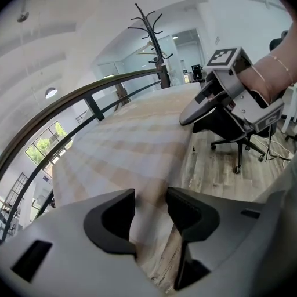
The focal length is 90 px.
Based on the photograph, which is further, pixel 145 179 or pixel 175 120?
pixel 175 120

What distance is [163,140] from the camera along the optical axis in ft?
0.476

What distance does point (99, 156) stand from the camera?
185mm

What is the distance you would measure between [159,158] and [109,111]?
768 mm

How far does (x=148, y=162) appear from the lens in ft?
0.420

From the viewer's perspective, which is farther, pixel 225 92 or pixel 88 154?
pixel 88 154

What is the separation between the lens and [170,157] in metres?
0.122

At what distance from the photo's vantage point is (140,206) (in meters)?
0.098

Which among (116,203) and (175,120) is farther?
(175,120)

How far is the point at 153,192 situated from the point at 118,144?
0.125m

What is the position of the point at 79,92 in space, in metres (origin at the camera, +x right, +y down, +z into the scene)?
(-0.429, -0.341, 0.402)

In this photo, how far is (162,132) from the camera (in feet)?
0.519

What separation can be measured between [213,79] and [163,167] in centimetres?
17.3

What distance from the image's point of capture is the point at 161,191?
0.331ft

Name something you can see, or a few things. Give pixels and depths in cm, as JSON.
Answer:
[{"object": "hanging cloth", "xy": [123, 145], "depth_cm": 17.6}]

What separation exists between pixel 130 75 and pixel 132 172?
851mm

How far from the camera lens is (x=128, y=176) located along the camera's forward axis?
0.125 meters

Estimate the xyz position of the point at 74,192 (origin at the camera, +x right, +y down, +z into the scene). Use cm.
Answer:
(-17.1, 10.3, 15.6)
